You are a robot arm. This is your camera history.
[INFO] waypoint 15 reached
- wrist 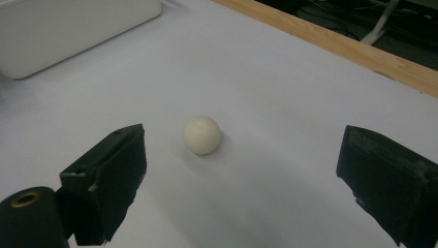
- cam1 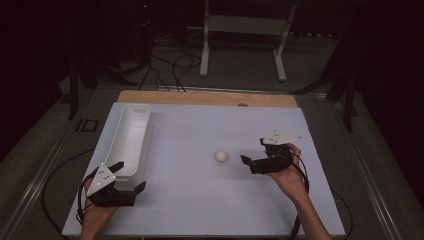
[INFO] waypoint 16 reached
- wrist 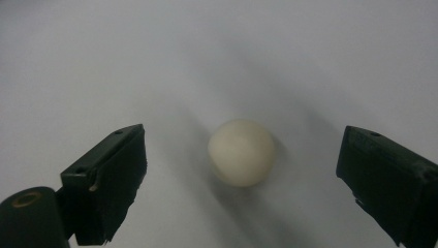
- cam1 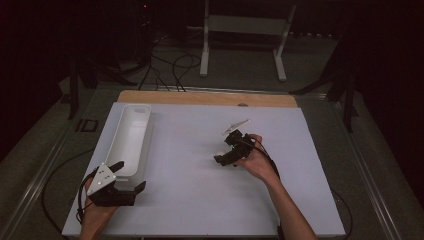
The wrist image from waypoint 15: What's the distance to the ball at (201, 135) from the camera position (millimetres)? 219 millimeters
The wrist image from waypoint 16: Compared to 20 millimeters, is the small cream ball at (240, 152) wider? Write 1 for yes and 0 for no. 1
